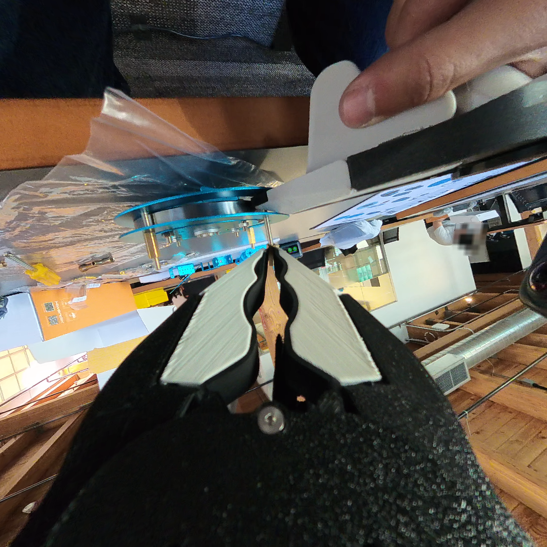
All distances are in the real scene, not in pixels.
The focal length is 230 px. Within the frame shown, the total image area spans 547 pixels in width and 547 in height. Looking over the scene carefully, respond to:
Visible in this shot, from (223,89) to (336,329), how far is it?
123.8cm

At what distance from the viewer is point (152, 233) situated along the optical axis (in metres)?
0.14

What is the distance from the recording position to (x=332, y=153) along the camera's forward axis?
0.11 m

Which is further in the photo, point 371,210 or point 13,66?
point 371,210

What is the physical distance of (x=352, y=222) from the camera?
2.181 feet

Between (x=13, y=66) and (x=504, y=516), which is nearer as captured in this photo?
(x=504, y=516)

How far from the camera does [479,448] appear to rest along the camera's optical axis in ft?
8.13

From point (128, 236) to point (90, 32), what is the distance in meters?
0.12

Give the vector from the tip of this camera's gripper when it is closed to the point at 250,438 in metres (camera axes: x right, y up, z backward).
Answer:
(-0.004, -0.050, 0.104)

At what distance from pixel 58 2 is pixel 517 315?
17.777 ft

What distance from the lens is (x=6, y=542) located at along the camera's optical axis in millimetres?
3040

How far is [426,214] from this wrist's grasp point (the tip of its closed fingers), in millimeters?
2465

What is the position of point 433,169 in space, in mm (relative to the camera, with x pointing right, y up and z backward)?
(57, 37, -82)

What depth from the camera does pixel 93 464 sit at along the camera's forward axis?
0.158 ft

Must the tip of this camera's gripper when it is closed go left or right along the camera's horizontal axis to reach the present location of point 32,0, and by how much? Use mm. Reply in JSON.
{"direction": "left", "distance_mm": 107}

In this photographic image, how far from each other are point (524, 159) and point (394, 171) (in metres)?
0.05

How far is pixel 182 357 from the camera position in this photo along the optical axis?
0.07m

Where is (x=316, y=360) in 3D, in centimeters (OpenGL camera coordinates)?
(1.3, -2.6, -6.9)

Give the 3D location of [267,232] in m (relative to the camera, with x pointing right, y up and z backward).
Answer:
(-0.005, 0.030, -0.166)

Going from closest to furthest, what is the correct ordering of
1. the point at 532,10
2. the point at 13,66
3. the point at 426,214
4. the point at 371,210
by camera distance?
the point at 532,10 → the point at 13,66 → the point at 371,210 → the point at 426,214

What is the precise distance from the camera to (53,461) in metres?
4.31

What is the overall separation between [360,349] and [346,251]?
14.700 feet

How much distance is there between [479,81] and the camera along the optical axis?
0.286 feet

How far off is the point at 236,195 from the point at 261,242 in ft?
1.16

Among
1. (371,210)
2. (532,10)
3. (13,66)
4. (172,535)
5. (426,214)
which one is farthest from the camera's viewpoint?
(426,214)

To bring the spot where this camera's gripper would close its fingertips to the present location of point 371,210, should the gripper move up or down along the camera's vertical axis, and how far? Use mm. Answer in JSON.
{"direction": "up", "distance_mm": 127}

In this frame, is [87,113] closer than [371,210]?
Yes
